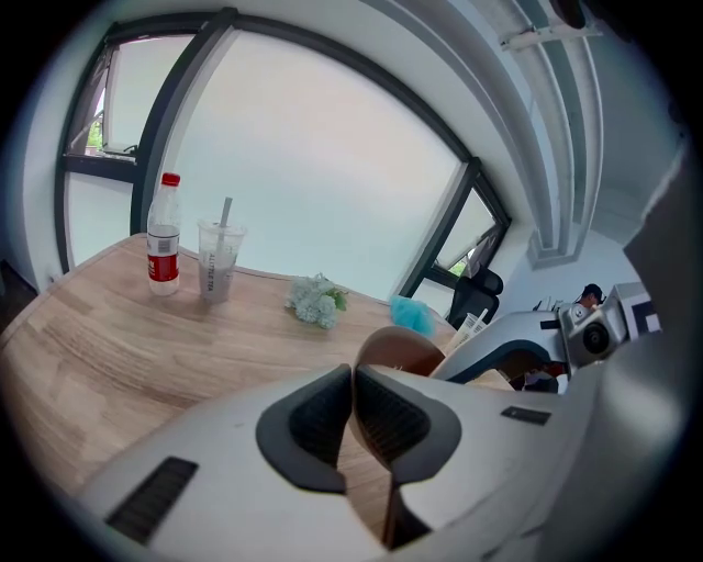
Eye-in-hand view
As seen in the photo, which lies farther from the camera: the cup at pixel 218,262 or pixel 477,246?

Pixel 477,246

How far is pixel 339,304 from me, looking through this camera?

41.5 cm

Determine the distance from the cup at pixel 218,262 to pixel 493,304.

162.7 cm

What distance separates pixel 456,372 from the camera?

8.6 cm

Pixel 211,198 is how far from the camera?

57.0 cm

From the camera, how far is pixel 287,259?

84.1 cm

